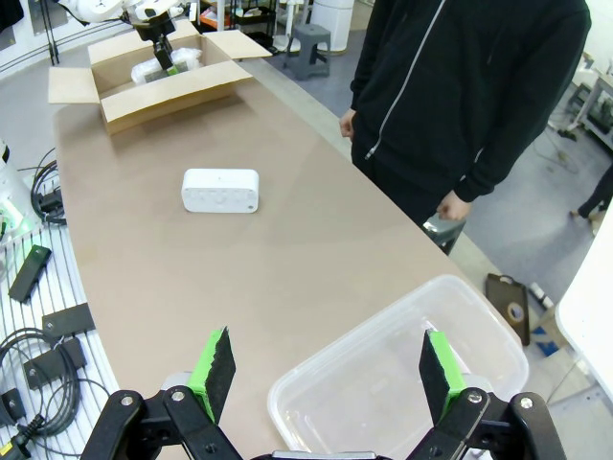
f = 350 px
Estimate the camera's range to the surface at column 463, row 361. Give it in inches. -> Roughly 20 inches.
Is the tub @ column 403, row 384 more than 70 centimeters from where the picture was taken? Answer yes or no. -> No.
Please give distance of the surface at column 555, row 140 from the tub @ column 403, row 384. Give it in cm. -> Roughly 376 centimeters.
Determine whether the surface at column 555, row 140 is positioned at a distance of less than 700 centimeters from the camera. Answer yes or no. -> Yes.
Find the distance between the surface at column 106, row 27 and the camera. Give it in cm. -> Roughly 303 centimeters.
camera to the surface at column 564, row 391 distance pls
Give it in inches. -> Roughly 53 inches.
